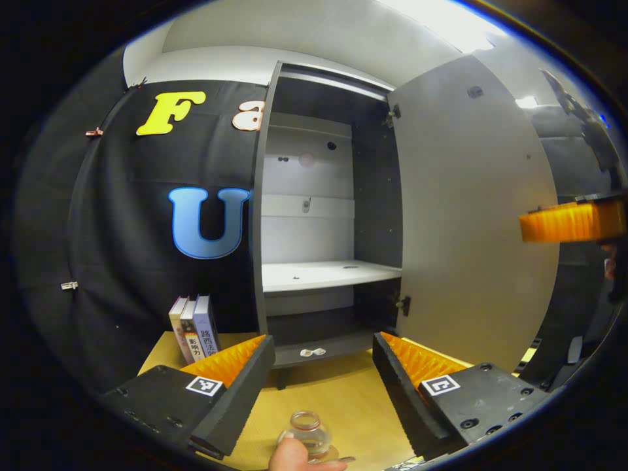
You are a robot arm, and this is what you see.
Not the pixel distance, the real one: how far is pixel (273, 154) from pixel (192, 349), in mm? Leave out the unit.
Answer: 710
So how far away from us is pixel (443, 209) in this picture, in mm? Leave out the unit.
Answer: 386
Pixel (482, 169) nearer to the lens than pixel (192, 349)?
Answer: Yes.
Distance from camera to pixel (273, 244): does it exceed 1000 mm?
Answer: No.
i need the depth for pixel (273, 154)
Measure in mm. Leave out the unit.
Answer: 673
